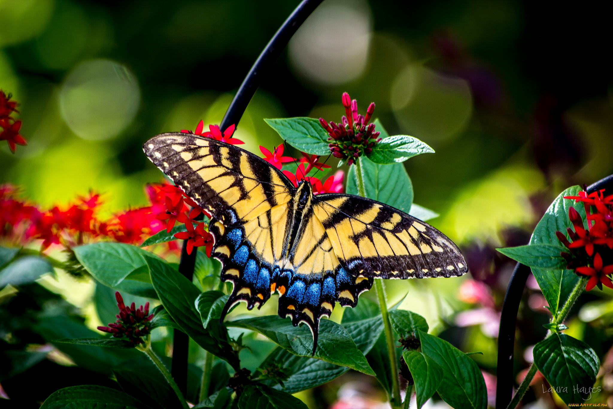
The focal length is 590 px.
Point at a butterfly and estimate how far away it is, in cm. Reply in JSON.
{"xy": [297, 231], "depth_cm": 21.1}
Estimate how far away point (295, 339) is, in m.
0.162
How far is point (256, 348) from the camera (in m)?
0.230
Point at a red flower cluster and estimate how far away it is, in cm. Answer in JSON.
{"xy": [304, 171], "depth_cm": 19.2}
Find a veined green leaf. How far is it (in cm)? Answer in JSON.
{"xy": [547, 236], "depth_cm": 17.1}
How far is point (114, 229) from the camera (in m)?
0.253
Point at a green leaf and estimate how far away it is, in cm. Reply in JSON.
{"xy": [303, 341], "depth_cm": 16.0}
